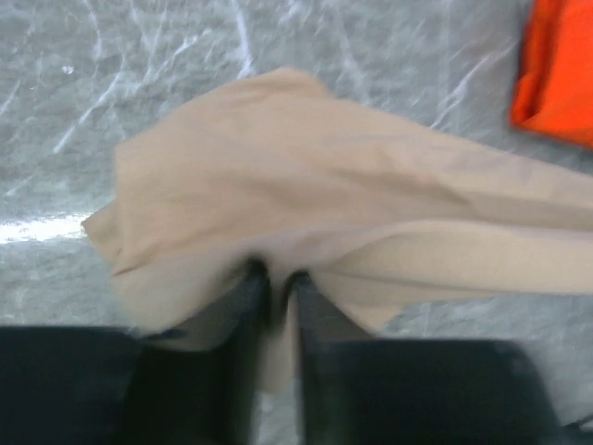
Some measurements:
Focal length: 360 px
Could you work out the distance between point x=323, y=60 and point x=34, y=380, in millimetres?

379 millimetres.

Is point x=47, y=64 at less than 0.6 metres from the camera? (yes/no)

Yes.

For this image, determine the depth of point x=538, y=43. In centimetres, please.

44.1 centimetres.

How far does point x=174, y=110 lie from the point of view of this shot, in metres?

0.290 metres.

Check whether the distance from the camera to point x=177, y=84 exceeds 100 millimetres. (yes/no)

Yes.

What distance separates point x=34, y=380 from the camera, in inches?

1.4 inches.

